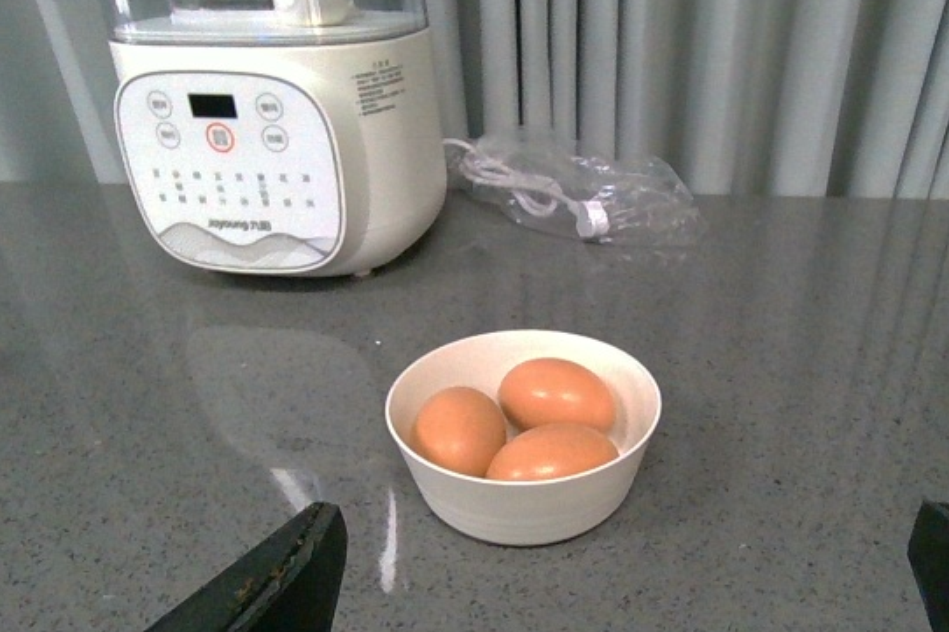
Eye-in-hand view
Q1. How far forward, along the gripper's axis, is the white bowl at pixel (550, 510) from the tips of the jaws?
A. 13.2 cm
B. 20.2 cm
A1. A. 13.2 cm

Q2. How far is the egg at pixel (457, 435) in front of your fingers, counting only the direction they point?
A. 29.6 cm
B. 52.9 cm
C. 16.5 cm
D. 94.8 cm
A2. C. 16.5 cm

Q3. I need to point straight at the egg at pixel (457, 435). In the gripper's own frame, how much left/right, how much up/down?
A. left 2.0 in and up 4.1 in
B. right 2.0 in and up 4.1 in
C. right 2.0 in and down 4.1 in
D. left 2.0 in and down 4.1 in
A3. D. left 2.0 in and down 4.1 in

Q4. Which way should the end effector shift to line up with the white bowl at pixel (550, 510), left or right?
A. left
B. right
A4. A. left

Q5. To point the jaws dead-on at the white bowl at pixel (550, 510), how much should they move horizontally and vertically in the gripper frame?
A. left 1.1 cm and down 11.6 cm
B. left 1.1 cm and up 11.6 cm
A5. A. left 1.1 cm and down 11.6 cm

